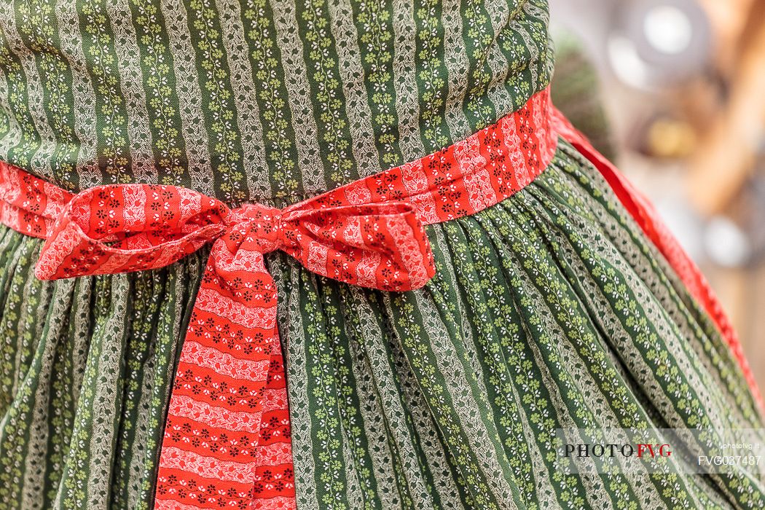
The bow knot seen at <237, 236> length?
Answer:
About 7.7in
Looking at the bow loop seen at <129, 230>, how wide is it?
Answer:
About 1.8in
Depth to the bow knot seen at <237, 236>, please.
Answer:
About 25.0in
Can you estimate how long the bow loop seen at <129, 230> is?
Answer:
About 3.9in
